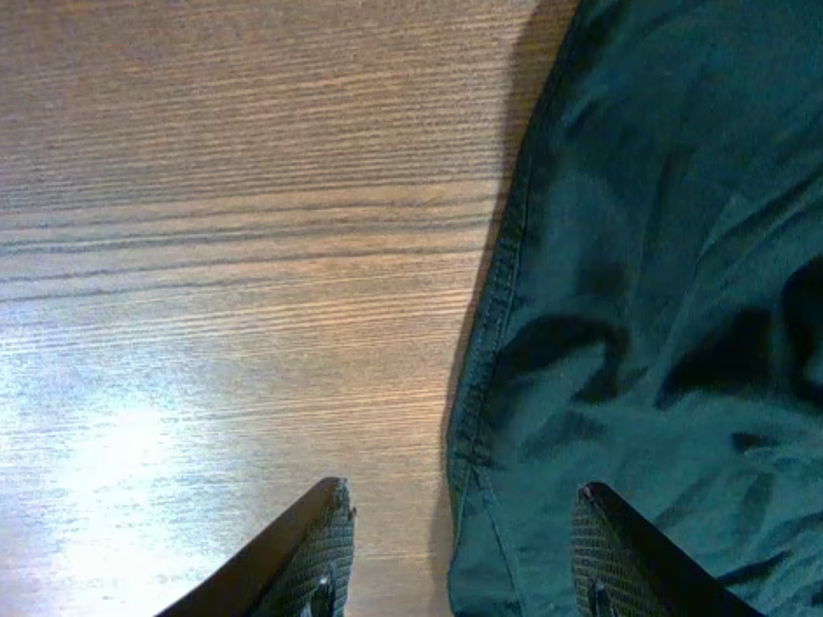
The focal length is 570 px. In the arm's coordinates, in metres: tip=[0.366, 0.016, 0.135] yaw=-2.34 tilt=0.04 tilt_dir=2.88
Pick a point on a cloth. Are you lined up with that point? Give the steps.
Cloth: at (746, 355)
Where the gripper would land: (455, 226)
Gap right in the image ≈ 0.116 m
Gap up in the image ≈ -0.045 m
Image right, in the arm's axes = (cos(yaw), sin(yaw)) = (cos(-2.34), sin(-2.34)) = (-0.696, -0.718)
Image up, in the arm's axes = (-sin(yaw), cos(yaw)) = (0.718, -0.696)
Move = gap right * image right + gap up * image up = 0.116 * (-0.696, -0.718) + (-0.045) * (0.718, -0.696) = (-0.113, -0.052) m
New position = tip + move = (0.366, 0.016) + (-0.113, -0.052) = (0.253, -0.036) m
Distance to move = sqrt((-0.113)^2 + (-0.052)^2) = 0.124 m
Lined up (within 0.02 m)? 0.124 >= 0.02, so no
